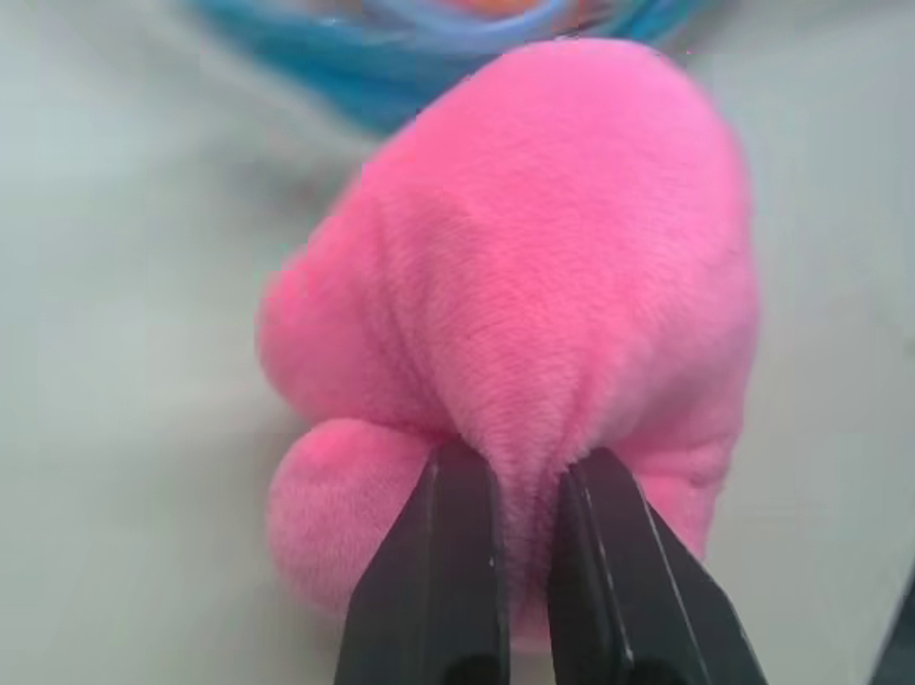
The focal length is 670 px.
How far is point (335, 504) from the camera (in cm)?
9.7
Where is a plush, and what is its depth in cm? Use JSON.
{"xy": [525, 286], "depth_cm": 8.3}
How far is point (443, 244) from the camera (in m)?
0.088
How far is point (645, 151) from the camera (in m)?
0.091
